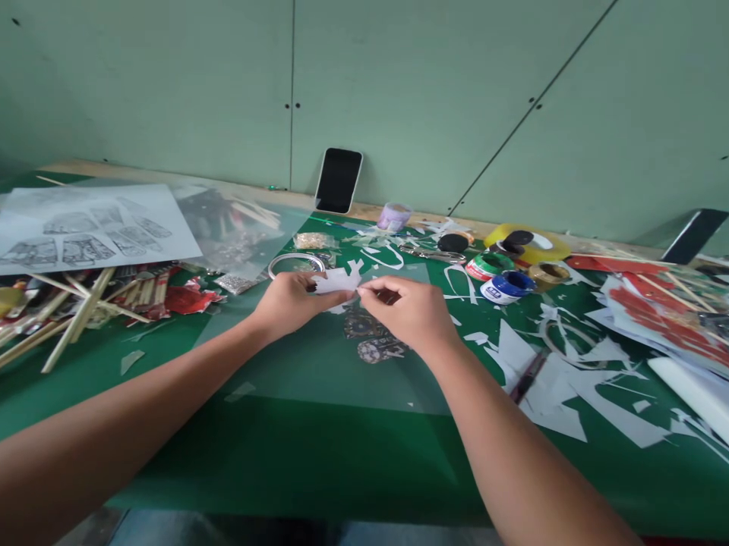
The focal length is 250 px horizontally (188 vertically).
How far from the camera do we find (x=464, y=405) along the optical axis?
219mm

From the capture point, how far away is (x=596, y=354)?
0.385 meters

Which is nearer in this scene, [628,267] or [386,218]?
[386,218]

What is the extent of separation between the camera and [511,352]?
351 mm

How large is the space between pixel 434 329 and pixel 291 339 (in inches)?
6.40

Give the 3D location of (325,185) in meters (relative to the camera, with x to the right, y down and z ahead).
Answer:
(-0.082, -0.239, 0.504)

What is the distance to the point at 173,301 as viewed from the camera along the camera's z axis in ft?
0.919

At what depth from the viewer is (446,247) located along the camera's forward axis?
1.649ft

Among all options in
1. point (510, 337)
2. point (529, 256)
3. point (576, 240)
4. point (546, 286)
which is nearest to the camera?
point (510, 337)

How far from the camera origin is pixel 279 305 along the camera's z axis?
0.234 meters

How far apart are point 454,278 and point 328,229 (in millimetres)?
258

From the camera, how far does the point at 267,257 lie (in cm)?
37.0

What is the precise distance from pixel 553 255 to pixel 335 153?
50.5 centimetres

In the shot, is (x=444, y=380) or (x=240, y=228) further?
(x=240, y=228)

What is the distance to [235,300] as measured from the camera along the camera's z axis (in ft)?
0.983

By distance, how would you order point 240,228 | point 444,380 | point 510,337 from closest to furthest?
1. point 444,380
2. point 510,337
3. point 240,228

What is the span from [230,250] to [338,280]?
0.684 feet

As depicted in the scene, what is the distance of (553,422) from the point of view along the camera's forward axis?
0.283 m

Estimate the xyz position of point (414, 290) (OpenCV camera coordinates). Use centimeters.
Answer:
(4.6, 2.3, 24.2)

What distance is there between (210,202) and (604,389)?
0.701 m

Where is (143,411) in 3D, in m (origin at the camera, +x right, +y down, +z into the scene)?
(-0.160, 0.133, 0.157)

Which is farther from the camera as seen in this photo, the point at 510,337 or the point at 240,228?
the point at 240,228

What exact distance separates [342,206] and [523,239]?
0.349 meters
